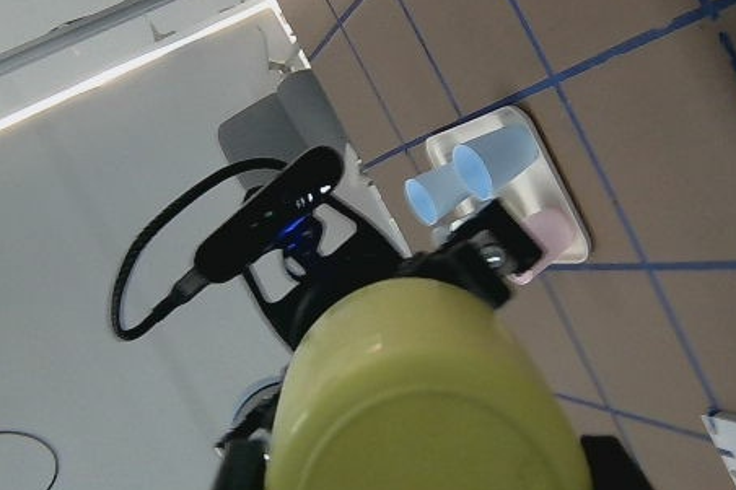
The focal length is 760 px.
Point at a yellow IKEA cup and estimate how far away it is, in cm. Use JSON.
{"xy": [430, 468], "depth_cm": 13.7}
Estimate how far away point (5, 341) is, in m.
2.37
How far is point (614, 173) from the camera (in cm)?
83.3
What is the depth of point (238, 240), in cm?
34.1
